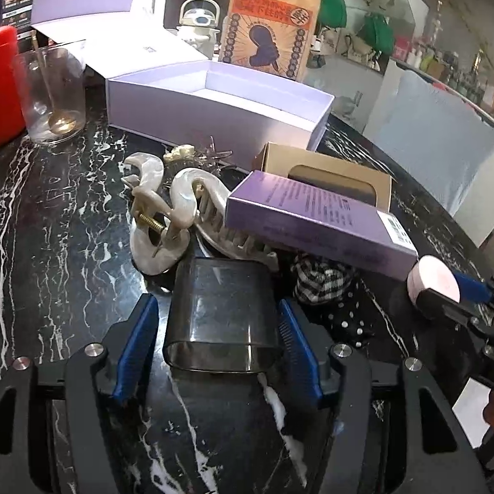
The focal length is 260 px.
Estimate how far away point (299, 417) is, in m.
0.093
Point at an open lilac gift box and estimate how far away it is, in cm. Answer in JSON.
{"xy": [216, 111], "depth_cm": 19.8}
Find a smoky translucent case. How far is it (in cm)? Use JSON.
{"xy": [222, 313], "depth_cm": 9.2}
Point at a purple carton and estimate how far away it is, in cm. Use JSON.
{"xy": [317, 221], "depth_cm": 9.7}
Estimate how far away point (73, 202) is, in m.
0.172
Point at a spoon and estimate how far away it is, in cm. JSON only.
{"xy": [63, 123], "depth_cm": 22.0}
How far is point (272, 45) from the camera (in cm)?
34.7
